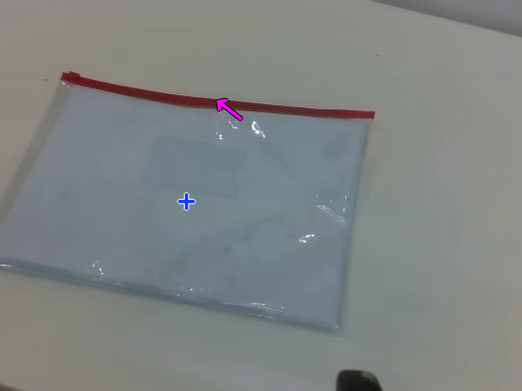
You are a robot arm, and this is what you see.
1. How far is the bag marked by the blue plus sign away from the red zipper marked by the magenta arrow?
12.8 cm.
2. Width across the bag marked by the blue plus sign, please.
31.5 cm.
